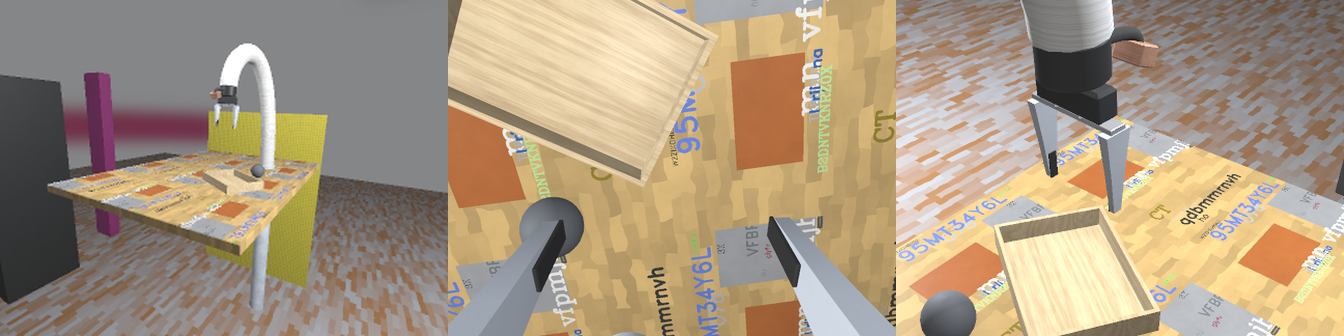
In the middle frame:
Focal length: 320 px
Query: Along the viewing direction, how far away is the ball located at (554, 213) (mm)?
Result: Its depth is about 332 mm.
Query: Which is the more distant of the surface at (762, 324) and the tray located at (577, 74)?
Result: The surface at (762, 324) sits farther back.
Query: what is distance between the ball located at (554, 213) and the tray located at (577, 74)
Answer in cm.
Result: approx 14.4 cm
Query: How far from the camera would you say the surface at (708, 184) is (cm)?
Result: Approximately 38.5 cm.
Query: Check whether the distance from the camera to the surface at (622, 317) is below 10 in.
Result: Nope
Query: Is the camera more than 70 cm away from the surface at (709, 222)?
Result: Nope
